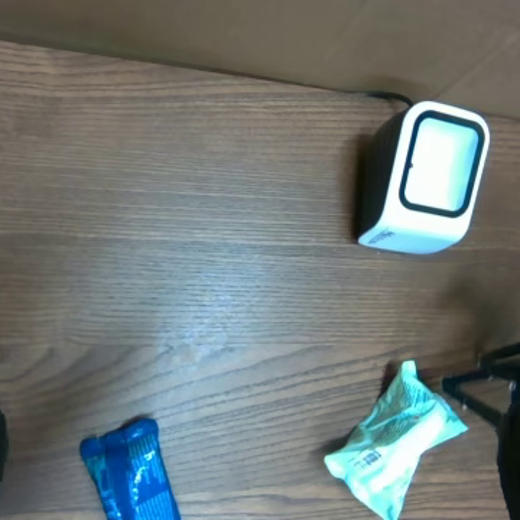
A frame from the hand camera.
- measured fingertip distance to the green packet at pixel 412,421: 359 millimetres
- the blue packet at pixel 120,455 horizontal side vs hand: left
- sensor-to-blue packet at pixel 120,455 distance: 84 millimetres
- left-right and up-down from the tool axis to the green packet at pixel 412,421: right: 144 millimetres, down: 232 millimetres
